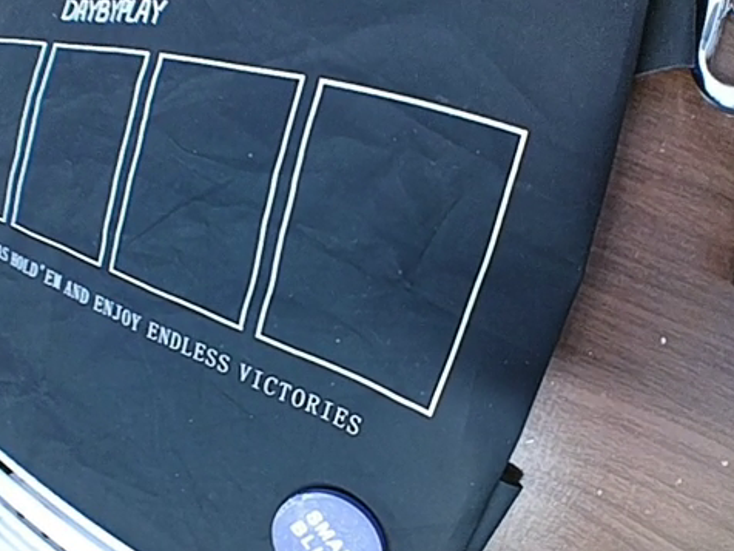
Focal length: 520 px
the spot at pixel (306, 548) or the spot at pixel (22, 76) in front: the spot at pixel (306, 548)
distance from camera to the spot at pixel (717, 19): 13.3 centimeters
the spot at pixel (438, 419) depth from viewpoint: 16.9 centimeters
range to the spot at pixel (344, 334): 17.8 centimeters
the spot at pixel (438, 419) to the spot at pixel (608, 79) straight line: 12.0 centimeters
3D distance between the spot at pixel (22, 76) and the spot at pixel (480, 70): 22.5 centimeters
